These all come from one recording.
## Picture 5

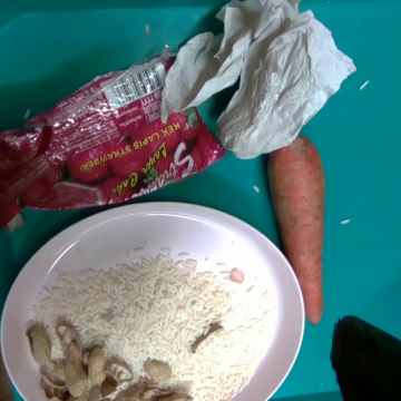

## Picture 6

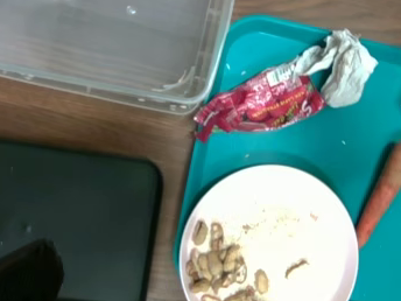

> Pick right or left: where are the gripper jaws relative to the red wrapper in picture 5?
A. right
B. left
A.
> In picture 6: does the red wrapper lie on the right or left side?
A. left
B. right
B.
